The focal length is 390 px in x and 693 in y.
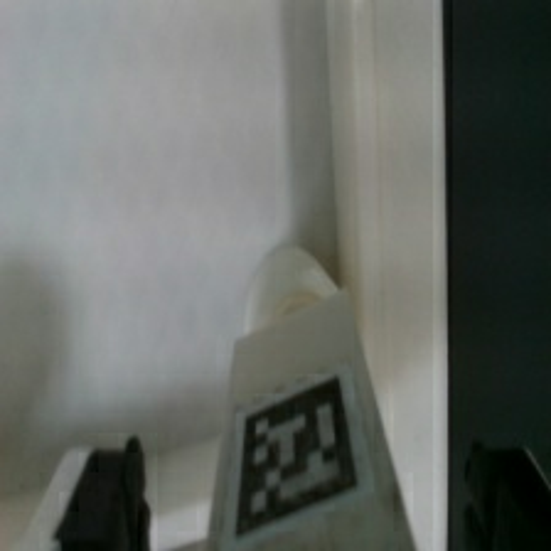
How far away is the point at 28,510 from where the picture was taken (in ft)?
0.431

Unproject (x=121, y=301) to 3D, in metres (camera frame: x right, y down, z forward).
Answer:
(-0.053, 0.006, 0.132)

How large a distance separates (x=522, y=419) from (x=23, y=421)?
189 millimetres

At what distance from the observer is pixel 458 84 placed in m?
0.141

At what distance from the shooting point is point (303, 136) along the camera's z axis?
0.440ft

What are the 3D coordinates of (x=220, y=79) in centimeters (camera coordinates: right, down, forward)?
(-2.0, -3.6, 12.8)

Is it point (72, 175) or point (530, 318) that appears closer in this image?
point (72, 175)

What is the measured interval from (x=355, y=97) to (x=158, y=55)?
0.208ft

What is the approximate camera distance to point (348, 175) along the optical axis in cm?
11.9

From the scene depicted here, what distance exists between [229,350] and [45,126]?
0.071 m

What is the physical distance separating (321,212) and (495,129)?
0.224 ft

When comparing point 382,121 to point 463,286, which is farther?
point 463,286

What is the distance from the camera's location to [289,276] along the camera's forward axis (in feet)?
0.432

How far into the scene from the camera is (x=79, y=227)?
0.417 ft

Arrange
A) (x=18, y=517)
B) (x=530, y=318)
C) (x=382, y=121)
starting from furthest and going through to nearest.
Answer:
1. (x=530, y=318)
2. (x=18, y=517)
3. (x=382, y=121)

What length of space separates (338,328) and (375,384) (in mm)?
34

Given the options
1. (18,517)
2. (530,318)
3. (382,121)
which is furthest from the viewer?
(530,318)

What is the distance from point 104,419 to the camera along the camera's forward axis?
135mm

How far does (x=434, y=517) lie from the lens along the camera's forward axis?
12.7cm

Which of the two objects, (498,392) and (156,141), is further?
(498,392)

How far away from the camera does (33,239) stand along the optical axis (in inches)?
4.94

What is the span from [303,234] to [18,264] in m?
0.094

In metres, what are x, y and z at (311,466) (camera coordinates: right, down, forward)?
(0.005, 0.019, 0.067)
